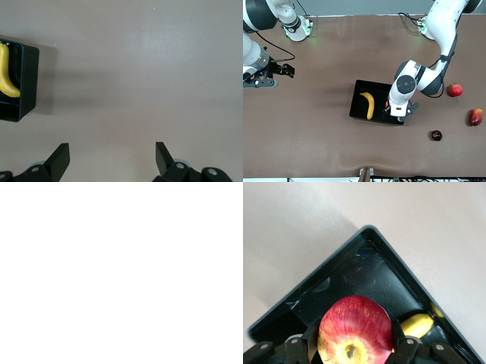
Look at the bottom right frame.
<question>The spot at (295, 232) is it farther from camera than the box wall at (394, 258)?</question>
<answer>Yep</answer>
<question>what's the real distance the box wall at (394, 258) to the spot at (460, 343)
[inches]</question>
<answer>Looks like 7.8 inches.</answer>
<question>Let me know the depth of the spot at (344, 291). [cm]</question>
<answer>It's 30.4 centimetres away.</answer>
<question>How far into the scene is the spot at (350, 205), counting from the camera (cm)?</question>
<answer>The depth is 27.7 centimetres.</answer>
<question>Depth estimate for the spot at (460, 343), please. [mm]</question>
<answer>Its depth is about 257 millimetres.</answer>
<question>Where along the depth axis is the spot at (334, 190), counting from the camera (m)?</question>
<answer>Depth: 0.273 metres.</answer>
